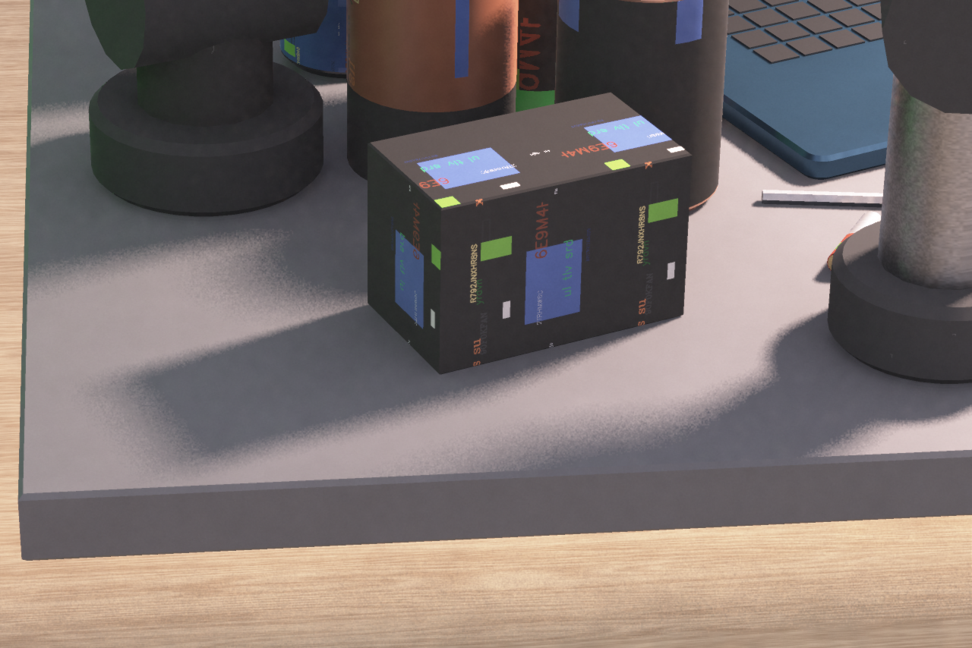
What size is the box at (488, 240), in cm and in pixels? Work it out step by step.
Physical size ≈ 13.5 cm
Edge pixels: (367, 266), (689, 199)
Size in pixels = √((689 - 367)² + (266 - 199)²) = 329 px
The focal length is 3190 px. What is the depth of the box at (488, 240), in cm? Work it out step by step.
Depth = focal length × physical size / size in pixels = 3190 × 13.5 / 329 = 130.9 cm
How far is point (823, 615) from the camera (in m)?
2.59
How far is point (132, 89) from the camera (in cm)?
142.1
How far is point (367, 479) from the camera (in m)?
1.20
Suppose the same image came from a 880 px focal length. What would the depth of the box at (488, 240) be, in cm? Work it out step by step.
Depth = focal length × physical size / size in pixels = 880 × 13.5 / 329 = 36.1 cm
